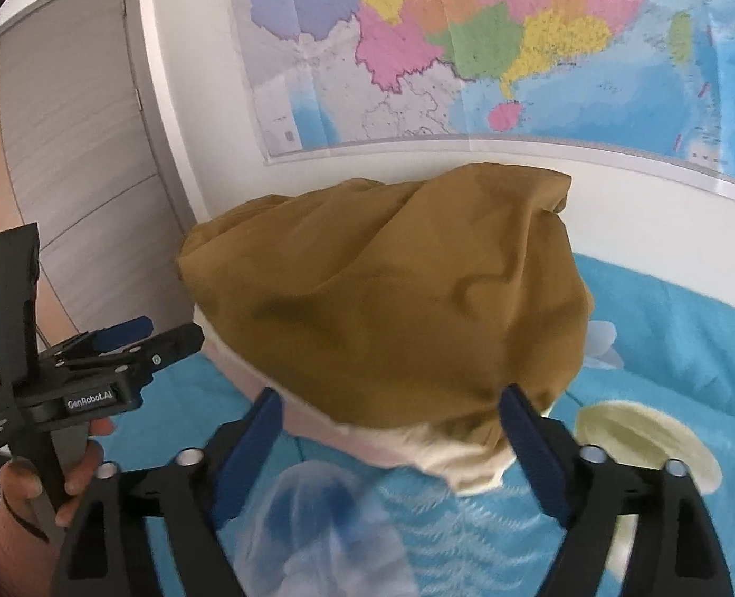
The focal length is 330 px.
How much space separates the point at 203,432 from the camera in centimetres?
22.4

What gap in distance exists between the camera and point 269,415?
0.317ft

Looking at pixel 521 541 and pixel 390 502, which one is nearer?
pixel 521 541

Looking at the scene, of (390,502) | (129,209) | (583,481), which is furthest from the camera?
(129,209)

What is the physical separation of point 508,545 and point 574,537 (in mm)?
114

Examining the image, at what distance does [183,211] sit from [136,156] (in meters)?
0.316

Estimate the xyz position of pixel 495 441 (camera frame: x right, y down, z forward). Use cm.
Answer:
(5.6, 6.3, 12.6)

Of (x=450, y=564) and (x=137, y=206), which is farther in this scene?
(x=137, y=206)

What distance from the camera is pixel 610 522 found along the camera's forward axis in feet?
0.132

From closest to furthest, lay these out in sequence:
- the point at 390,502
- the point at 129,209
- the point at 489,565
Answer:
the point at 489,565 < the point at 390,502 < the point at 129,209

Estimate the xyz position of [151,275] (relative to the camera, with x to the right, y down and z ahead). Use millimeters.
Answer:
(-925, -103, 1170)

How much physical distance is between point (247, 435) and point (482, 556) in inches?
5.26

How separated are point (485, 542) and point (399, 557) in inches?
1.79

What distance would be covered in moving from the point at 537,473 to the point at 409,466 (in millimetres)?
117

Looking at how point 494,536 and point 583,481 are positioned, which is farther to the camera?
point 494,536

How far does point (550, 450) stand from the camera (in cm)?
6.8

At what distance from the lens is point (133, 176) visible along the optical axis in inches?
37.04

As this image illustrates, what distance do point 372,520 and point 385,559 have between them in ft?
0.085

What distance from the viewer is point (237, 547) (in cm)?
13.7

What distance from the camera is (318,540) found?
144 mm

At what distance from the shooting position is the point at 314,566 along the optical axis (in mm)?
128

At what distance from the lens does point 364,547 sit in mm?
137

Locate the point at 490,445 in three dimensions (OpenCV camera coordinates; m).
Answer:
(0.054, 0.066, 0.127)
